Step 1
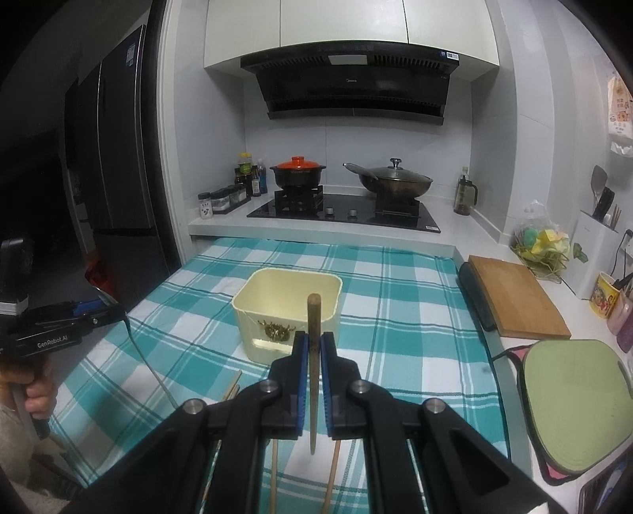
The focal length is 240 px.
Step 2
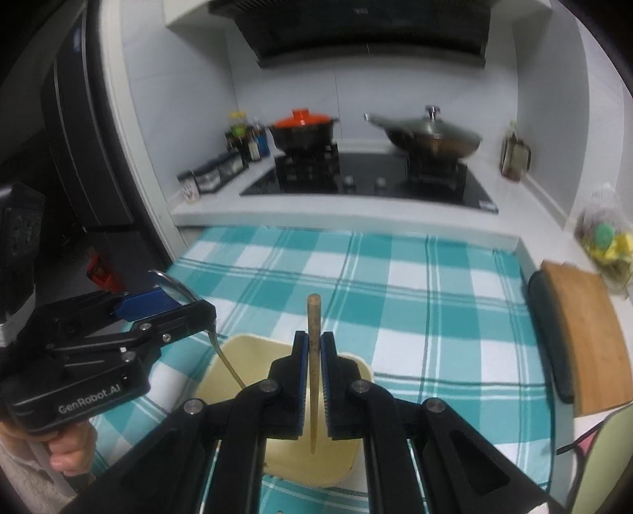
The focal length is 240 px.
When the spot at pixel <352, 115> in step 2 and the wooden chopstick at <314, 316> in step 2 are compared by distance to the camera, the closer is the wooden chopstick at <314, 316> in step 2.
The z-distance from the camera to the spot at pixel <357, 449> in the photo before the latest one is 10.5 inches.
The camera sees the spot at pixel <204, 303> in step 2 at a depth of 5.5 inches.
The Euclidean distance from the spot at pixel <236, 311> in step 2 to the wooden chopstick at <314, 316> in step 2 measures 13.5 inches.
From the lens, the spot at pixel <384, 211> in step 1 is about 36.9 inches away.
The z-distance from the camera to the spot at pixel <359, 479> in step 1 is 8.9 inches.
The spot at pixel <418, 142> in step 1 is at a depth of 40.4 inches.
